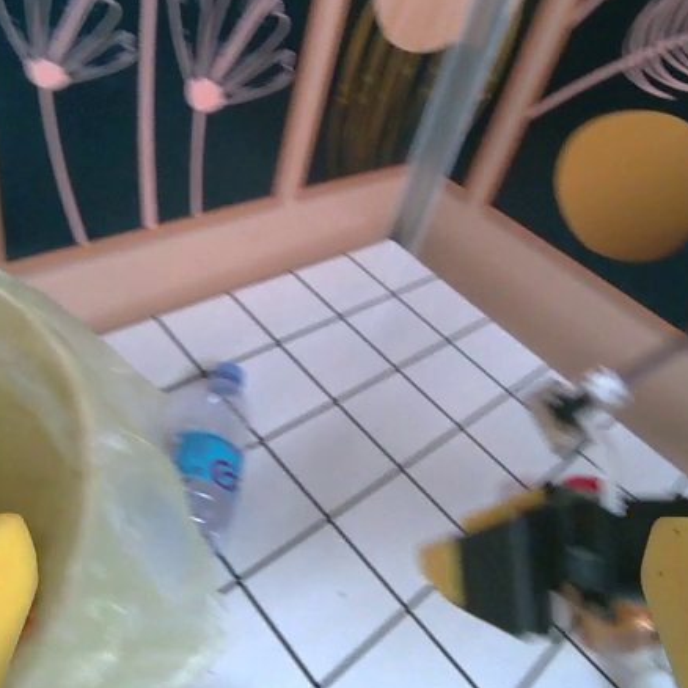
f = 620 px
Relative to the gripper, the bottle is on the left.
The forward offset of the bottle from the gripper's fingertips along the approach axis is 0.323 meters.
